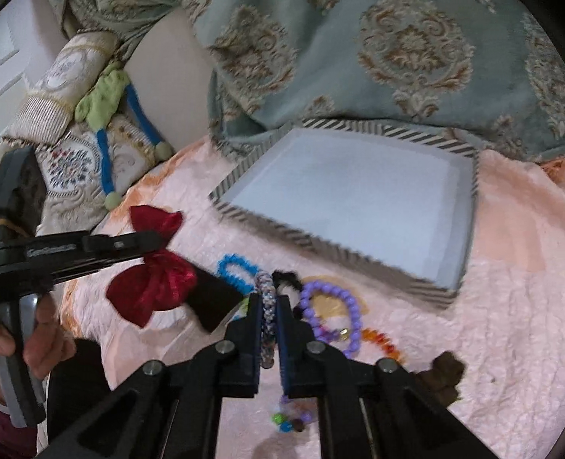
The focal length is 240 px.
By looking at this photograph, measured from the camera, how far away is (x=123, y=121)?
68.8 cm

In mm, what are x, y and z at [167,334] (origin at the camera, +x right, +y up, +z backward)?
(-126, -117, -217)

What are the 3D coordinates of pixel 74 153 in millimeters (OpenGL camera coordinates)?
(-734, 291, -553)

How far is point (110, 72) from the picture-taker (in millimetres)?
578

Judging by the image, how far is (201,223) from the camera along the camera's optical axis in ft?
1.108

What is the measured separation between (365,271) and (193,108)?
2.212 ft

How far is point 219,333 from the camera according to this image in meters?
0.206

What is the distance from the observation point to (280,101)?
1.343ft

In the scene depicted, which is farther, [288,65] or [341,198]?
[288,65]

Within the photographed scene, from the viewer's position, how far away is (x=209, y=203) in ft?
1.199

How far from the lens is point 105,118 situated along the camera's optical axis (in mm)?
611

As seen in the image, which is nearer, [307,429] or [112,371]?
[307,429]

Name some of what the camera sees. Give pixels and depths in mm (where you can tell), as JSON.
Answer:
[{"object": "braided bracelet", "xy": [269, 316]}, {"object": "tray", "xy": [351, 194], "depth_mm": 286}]

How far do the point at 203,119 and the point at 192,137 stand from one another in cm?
10.0

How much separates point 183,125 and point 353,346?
2.582ft

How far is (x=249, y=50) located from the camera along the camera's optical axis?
1.210ft

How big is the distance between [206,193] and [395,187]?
1.036ft

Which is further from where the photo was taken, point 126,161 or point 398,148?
point 126,161
